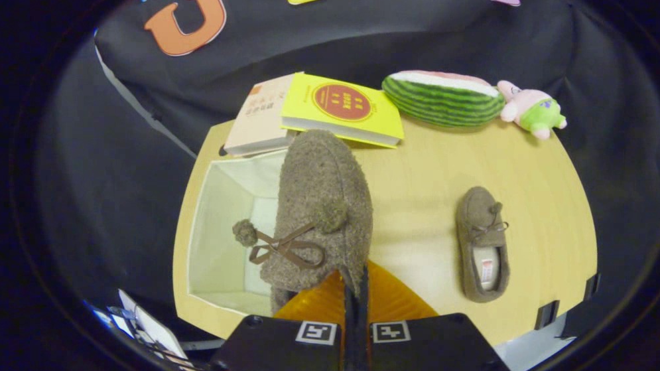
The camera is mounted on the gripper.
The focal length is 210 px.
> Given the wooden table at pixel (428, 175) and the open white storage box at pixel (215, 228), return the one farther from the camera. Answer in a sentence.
Out of the wooden table at pixel (428, 175) and the open white storage box at pixel (215, 228), the one further from the camera is the wooden table.
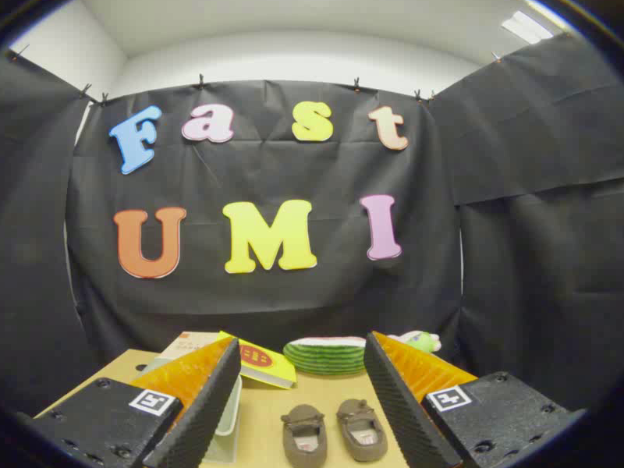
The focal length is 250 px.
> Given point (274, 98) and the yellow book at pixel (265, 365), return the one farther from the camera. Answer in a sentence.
Out of point (274, 98) and the yellow book at pixel (265, 365), the one further from the camera is point (274, 98).
